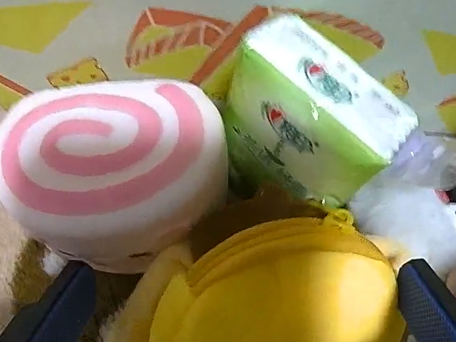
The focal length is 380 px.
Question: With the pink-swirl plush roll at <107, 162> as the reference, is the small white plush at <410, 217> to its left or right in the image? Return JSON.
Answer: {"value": "right"}

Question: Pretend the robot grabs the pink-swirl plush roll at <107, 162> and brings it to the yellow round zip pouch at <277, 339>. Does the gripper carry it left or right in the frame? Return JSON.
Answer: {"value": "right"}

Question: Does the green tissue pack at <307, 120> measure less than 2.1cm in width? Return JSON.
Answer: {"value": false}

